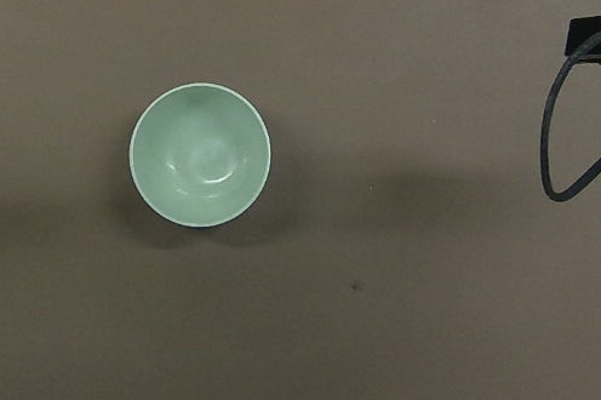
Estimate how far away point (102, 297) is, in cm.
83.7
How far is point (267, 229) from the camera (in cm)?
84.3
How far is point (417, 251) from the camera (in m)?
0.841
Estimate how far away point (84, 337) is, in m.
0.832
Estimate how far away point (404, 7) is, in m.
0.873
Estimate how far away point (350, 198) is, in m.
0.848
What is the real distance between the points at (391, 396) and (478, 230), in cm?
18.6
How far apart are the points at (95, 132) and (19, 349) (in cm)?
22.8
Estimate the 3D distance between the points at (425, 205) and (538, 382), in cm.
20.2
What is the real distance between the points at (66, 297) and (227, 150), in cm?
22.0
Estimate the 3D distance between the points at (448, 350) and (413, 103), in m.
0.248
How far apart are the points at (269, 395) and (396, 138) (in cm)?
28.6
